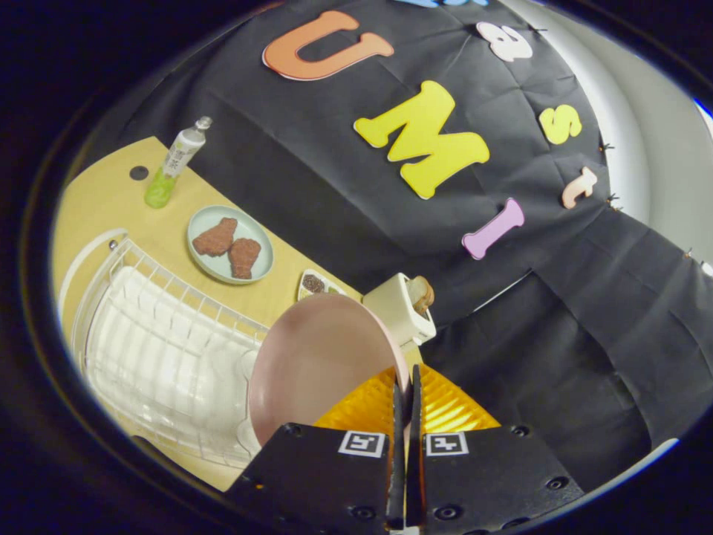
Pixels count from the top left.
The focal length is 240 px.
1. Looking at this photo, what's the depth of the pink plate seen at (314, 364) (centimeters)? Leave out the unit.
22.5
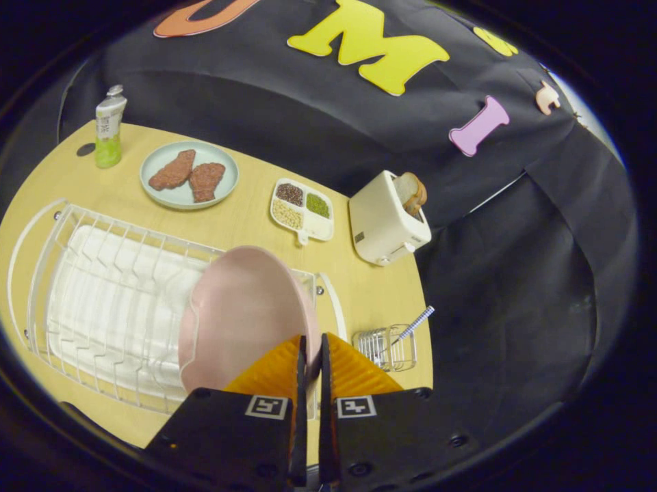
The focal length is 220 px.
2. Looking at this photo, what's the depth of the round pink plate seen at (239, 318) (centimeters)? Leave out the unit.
20.3
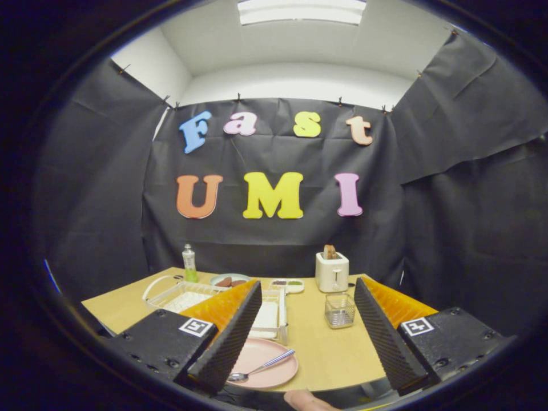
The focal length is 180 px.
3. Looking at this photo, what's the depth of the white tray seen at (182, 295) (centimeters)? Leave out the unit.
54.9
